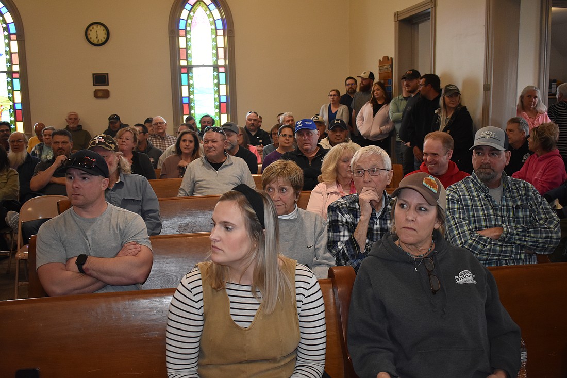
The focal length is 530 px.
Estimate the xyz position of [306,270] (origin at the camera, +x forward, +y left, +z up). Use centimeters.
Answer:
(187, -8, -29)

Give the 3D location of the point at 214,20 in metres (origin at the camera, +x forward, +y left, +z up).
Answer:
(11.12, 1.47, 3.57)

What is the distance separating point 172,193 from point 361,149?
98.9 inches

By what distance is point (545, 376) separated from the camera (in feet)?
7.22

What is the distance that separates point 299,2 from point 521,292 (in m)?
9.77

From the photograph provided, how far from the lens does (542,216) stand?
2812 millimetres

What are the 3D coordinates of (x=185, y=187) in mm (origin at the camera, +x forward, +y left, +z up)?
(4762, 885, 9)

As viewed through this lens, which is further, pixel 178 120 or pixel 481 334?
pixel 178 120

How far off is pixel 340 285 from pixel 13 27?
10827mm

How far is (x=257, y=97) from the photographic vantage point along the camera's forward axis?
11133mm

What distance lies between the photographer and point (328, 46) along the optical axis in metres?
11.1

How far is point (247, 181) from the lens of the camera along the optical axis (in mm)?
4855

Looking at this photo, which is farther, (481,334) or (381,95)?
(381,95)

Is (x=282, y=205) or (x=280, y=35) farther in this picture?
(x=280, y=35)

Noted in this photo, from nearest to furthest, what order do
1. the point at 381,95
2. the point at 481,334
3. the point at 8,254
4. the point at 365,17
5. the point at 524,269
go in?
the point at 481,334 < the point at 524,269 < the point at 8,254 < the point at 381,95 < the point at 365,17

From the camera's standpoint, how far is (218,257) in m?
1.74

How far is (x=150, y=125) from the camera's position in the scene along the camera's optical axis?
9.92m

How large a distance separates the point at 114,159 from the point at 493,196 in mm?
2463

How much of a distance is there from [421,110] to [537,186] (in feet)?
7.85

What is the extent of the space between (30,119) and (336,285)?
10.3 meters

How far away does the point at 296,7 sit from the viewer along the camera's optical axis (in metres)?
10.9

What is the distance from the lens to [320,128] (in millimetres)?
7773

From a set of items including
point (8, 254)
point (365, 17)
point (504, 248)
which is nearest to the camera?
point (504, 248)
